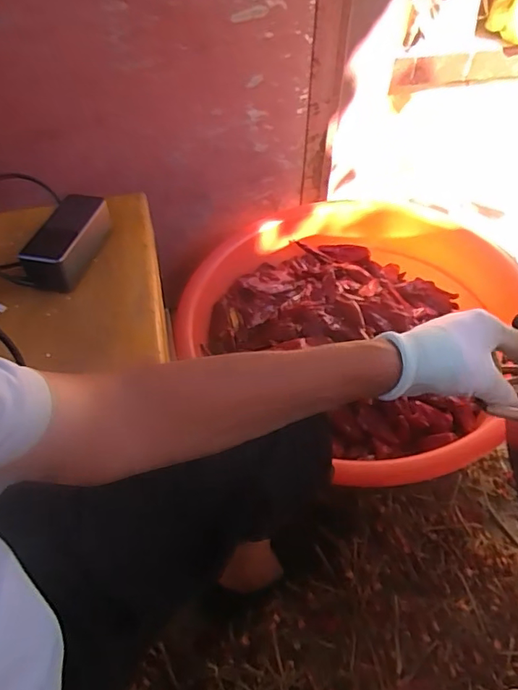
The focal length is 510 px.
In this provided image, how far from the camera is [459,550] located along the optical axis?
76.2cm

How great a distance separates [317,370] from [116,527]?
317mm

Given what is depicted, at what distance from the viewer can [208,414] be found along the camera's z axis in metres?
0.376

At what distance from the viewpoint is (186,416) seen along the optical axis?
375mm

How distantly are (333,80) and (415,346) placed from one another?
0.703 m

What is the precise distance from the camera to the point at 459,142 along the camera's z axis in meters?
1.684

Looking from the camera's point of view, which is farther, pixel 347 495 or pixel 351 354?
pixel 347 495

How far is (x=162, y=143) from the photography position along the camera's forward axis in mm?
840

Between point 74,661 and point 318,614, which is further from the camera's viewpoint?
point 318,614

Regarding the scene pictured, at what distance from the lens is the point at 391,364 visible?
1.270 ft

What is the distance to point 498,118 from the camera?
1588 millimetres

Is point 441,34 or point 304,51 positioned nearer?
point 304,51

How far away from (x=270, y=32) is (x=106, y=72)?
0.266 m

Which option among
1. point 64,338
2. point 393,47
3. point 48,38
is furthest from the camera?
point 393,47

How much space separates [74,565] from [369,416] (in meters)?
0.436

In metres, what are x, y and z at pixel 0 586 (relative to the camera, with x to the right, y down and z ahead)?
(-0.190, 0.178, 0.375)

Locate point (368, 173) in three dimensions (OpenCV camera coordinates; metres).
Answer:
(0.276, -0.433, 1.283)

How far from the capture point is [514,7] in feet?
3.938

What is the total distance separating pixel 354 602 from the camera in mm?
701

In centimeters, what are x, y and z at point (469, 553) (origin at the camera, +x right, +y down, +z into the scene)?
(31.2, 31.0, 75.6)

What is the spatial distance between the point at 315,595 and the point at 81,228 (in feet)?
1.907

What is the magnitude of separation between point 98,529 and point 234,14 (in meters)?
0.725

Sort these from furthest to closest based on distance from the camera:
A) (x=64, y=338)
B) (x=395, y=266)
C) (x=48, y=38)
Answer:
(x=395, y=266) > (x=48, y=38) > (x=64, y=338)
